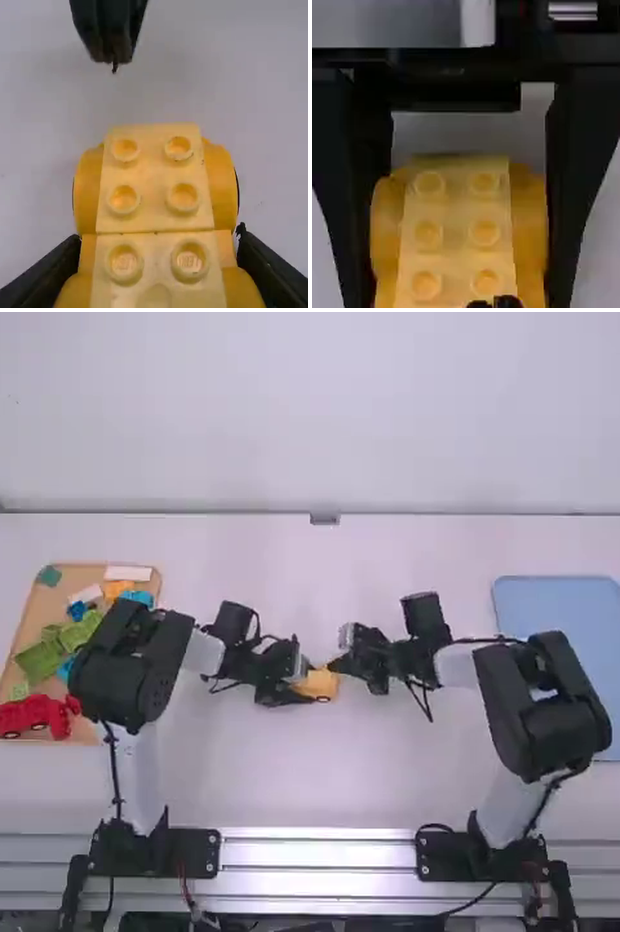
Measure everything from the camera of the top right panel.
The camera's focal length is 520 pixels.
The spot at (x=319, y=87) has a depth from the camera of 14.0 centimeters.
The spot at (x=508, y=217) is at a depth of 14.5 centimeters.
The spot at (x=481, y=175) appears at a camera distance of 15.2 centimeters.
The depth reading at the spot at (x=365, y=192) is 15.2 centimeters.
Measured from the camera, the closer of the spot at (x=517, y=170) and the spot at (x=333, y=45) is the spot at (x=333, y=45).
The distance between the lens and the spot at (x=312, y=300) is 18.1 centimeters.
